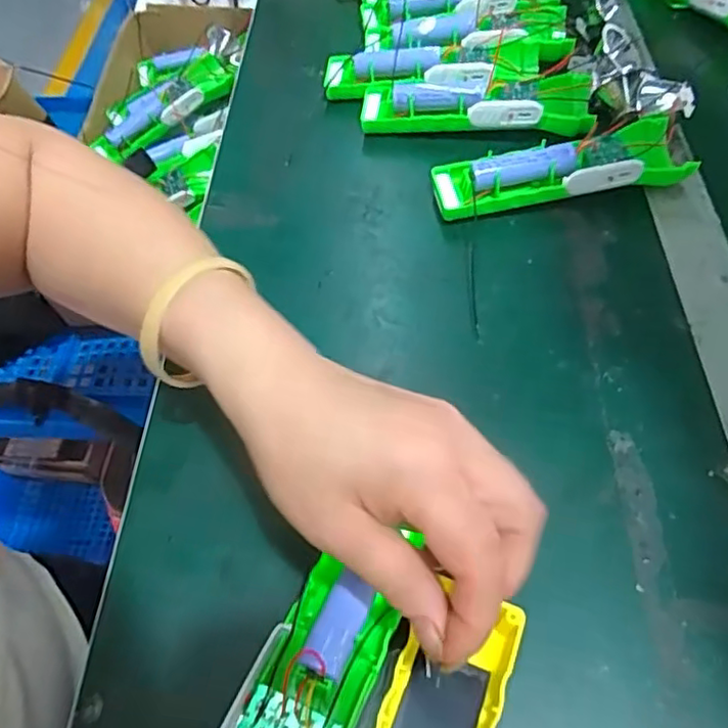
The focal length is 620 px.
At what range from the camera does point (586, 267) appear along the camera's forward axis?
38.6 cm

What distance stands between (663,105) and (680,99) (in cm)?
1.1

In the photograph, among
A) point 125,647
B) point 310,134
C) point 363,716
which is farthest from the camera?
point 310,134

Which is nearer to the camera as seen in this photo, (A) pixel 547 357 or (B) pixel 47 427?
(A) pixel 547 357

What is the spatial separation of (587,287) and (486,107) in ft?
0.517

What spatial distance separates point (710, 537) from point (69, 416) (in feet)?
1.657

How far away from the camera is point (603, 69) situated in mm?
479

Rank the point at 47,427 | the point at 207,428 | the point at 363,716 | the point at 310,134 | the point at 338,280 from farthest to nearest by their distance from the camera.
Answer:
the point at 47,427 > the point at 310,134 > the point at 338,280 > the point at 207,428 > the point at 363,716

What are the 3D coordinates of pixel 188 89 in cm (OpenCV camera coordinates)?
(-18.5, -28.9, 65.9)

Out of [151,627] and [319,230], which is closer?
[151,627]

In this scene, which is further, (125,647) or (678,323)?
(678,323)

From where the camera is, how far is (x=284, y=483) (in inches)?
8.30

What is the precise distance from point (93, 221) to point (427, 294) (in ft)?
0.617

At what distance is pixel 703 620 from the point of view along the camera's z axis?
0.873ft

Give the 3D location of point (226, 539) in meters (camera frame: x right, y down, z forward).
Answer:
(-0.066, 0.084, 0.299)

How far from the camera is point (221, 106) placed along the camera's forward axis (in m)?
0.675

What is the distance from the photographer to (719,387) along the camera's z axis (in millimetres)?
331

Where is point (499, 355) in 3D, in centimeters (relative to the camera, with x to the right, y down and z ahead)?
(7.7, -0.5, 35.3)

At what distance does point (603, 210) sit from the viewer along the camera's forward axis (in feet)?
1.356

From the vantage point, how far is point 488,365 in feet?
1.147

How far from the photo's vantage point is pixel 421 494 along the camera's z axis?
193 millimetres

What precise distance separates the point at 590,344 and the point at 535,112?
0.186 m

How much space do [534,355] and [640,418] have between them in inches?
2.54
